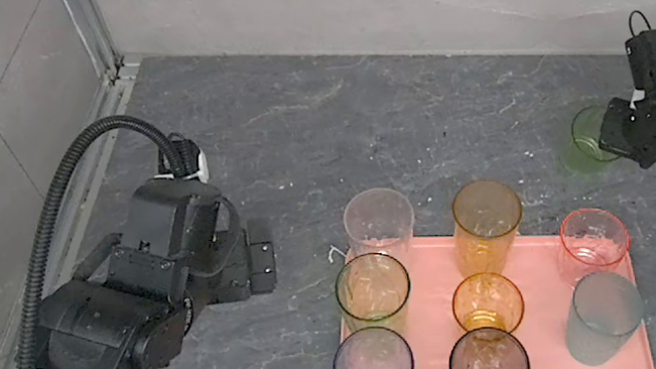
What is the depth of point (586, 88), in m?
1.20
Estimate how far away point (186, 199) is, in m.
0.54
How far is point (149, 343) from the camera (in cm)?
47.8
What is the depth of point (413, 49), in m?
1.27
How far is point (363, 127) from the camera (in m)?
1.14
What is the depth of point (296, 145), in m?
1.12
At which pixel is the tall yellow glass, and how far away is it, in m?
(493, 213), 0.874 m
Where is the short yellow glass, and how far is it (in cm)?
(483, 298), 91.0 cm
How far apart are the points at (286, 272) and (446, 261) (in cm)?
21.5
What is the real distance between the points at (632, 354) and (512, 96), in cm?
44.8
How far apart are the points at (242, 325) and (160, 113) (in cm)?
40.5
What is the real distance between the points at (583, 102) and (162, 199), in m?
0.80
